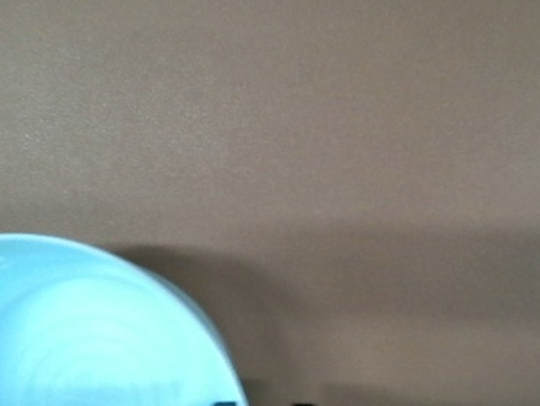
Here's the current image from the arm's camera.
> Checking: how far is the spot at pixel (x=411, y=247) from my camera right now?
~17.7 cm
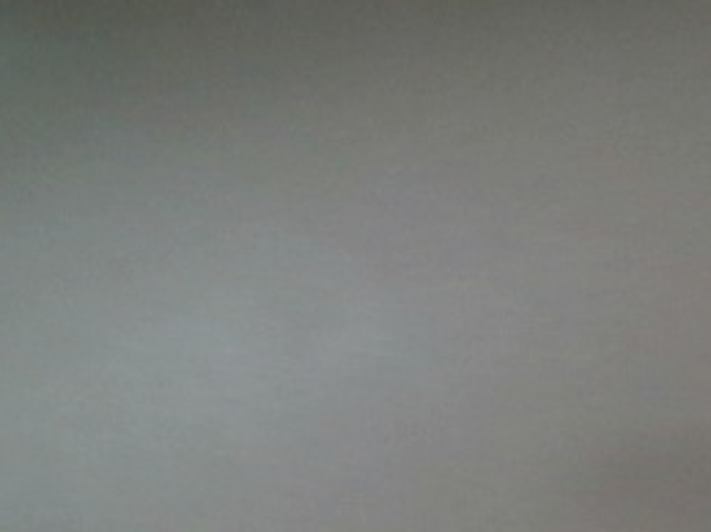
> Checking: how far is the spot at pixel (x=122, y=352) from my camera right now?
~41.4 cm
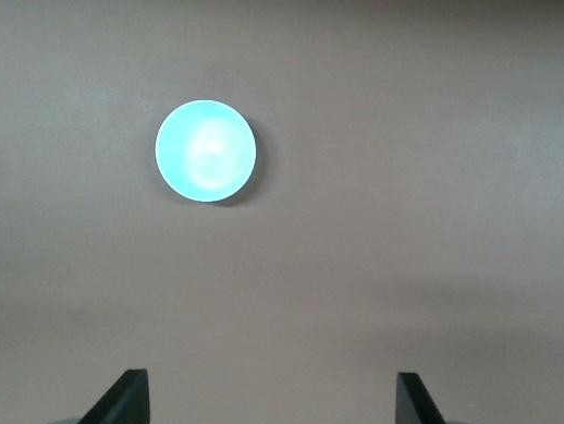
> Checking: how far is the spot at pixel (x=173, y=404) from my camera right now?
~57.1 cm
